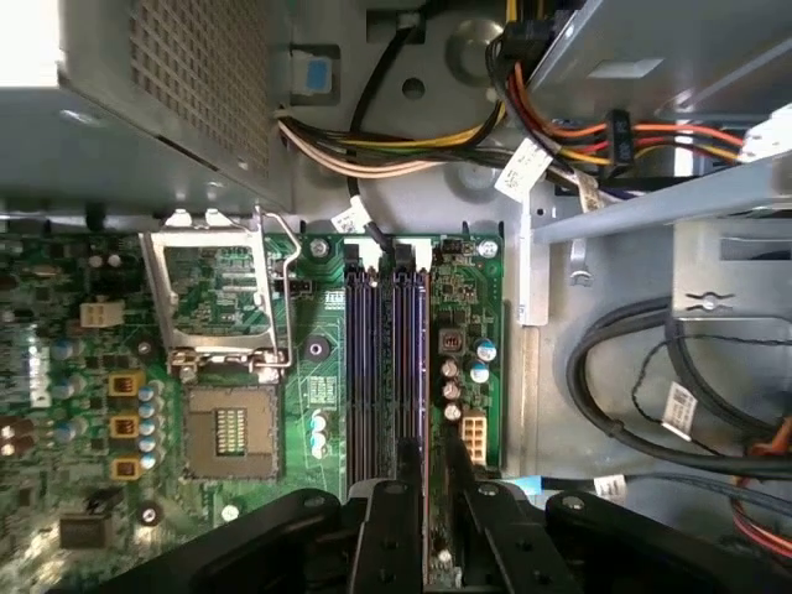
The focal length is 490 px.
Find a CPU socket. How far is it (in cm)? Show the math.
Position in the image: (229, 426)
Edge pixels: (232, 387), (232, 478)
Size in the image = 478 - 387 = 91 px
Actual size ≈ 4.0 cm
Distance from the camera = focal length × actual size / size in the image = 490 × 4.0 / 91 = 21.5 cm
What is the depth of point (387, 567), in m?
0.08
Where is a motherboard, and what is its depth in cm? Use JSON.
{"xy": [73, 408], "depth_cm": 21.3}
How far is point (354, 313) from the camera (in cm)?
20.5
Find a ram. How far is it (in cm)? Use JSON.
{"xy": [421, 368], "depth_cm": 20.2}
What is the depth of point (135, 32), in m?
0.08
